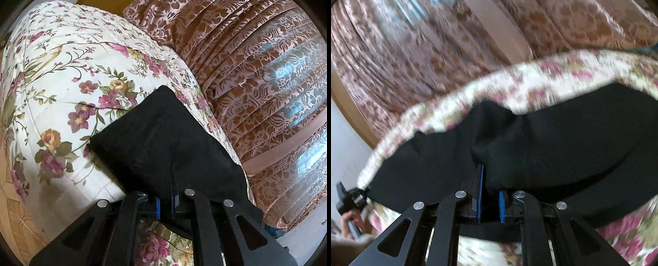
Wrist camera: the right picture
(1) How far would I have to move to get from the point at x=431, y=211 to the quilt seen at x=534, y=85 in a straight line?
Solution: 34.7 cm
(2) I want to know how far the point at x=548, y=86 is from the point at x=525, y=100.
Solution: 7.3 cm
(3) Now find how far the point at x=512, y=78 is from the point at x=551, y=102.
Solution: 20.7 cm
